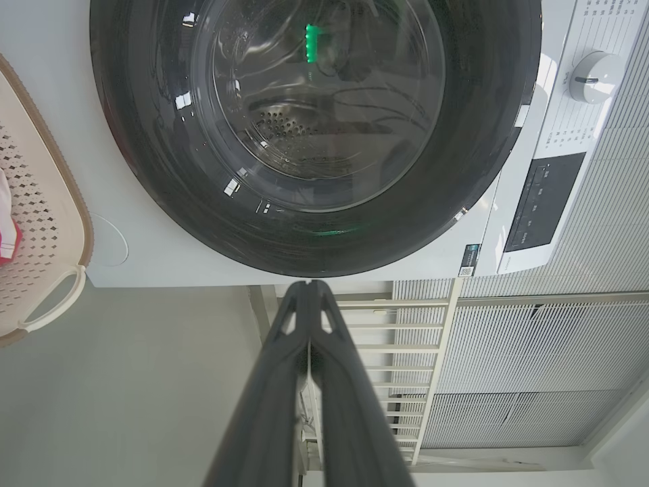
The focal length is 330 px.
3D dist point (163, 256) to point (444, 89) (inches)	19.4
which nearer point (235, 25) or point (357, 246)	point (235, 25)
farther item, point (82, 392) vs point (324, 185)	point (82, 392)
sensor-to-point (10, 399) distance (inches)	18.0
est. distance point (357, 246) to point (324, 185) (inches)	4.3
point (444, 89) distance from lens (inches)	17.5
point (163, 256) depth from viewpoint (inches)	21.4
